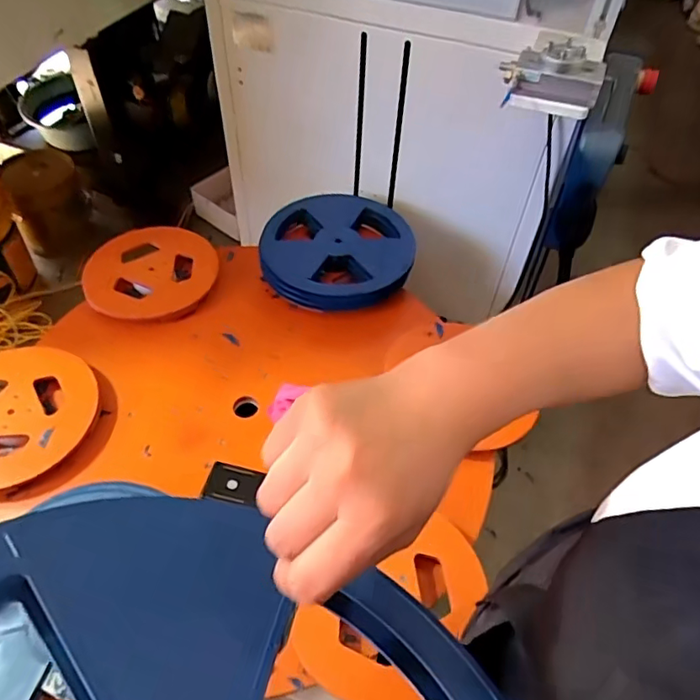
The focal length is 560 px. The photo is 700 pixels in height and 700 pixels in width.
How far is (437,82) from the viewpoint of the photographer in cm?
108.4

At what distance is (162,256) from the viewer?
1.143 m

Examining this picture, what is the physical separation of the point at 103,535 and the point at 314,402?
133 millimetres

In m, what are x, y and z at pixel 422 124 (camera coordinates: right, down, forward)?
(0.165, -0.514, 1.248)

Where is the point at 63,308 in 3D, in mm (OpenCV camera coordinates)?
(-894, -131, 1715)

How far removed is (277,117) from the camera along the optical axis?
4.164 feet

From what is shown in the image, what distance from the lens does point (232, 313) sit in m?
1.075

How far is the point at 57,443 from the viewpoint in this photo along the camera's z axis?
904 millimetres

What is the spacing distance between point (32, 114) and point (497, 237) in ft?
5.065

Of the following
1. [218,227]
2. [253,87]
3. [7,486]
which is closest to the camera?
[7,486]

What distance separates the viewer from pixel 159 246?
1.157 meters

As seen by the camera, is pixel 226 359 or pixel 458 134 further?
pixel 458 134

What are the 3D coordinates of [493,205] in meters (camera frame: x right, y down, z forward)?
(0.401, -0.405, 1.555)

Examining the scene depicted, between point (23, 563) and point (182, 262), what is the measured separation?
94.8cm

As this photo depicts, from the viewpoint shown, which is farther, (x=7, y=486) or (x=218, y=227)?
(x=218, y=227)

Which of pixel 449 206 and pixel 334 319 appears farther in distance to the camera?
pixel 449 206

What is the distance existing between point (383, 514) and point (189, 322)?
2.890 feet

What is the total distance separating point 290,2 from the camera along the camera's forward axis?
977mm

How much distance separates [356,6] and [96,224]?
126.7 centimetres

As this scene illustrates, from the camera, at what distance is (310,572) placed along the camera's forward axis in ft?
0.811

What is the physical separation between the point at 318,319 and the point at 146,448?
15.38 inches

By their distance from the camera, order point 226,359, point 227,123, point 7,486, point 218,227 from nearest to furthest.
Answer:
point 7,486
point 226,359
point 227,123
point 218,227

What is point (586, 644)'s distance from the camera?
278mm
